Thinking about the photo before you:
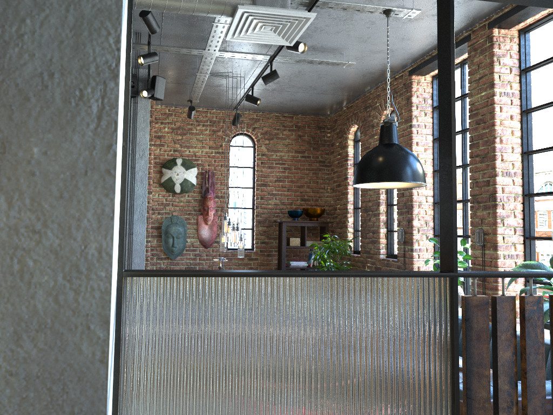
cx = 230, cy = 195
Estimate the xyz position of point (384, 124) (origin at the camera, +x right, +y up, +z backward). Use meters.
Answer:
(1.13, 0.52, -3.50)

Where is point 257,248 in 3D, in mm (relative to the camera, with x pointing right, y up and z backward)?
(387, -794, -7054)

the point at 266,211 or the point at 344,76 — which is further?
the point at 266,211

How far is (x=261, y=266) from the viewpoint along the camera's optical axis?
7.05 metres

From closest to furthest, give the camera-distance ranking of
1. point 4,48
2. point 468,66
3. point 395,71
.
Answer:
point 4,48 < point 468,66 < point 395,71

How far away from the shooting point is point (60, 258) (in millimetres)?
783

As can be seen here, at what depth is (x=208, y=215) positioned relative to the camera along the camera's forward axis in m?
6.79

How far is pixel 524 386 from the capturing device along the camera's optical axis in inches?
42.4

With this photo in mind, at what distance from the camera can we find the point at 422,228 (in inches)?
196

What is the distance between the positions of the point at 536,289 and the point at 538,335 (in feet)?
10.4

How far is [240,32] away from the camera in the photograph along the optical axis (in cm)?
330

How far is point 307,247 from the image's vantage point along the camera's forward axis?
23.6ft

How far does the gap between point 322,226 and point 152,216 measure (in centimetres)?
249

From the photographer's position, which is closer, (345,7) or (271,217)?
(345,7)

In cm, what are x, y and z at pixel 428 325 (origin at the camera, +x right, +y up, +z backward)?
(43, -28, -104)

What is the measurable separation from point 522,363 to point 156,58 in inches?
146

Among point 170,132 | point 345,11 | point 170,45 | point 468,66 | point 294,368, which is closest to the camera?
point 294,368

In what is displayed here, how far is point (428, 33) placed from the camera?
4317 millimetres

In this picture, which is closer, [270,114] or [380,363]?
[380,363]

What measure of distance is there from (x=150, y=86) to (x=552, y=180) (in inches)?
154

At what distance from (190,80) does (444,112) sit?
4959 mm

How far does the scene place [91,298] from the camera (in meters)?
0.79

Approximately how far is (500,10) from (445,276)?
3.64 m
